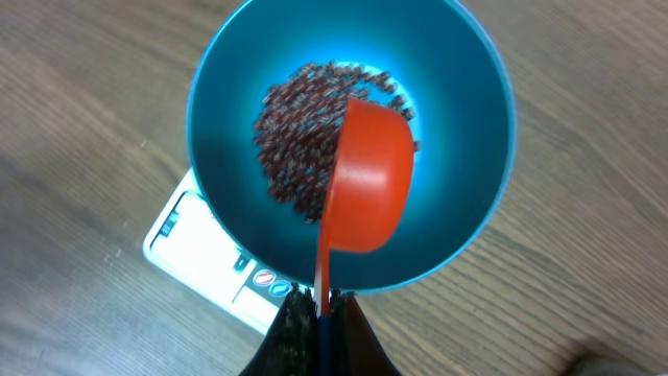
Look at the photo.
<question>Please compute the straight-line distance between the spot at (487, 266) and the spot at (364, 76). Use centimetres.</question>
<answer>Roughly 18.6cm in a straight line.</answer>
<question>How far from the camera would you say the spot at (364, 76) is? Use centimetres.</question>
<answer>Looks like 23.0cm.</answer>
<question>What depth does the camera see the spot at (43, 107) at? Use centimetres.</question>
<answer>I'd say 25.8cm.</answer>
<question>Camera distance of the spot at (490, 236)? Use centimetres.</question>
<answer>Approximately 28.2cm.</answer>
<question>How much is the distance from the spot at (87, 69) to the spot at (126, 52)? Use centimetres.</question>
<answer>About 3.3cm apart.</answer>
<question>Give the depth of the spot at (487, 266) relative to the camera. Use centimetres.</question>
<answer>Close to 28.2cm.</answer>
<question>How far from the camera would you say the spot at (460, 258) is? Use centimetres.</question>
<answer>About 28.0cm from the camera.</answer>
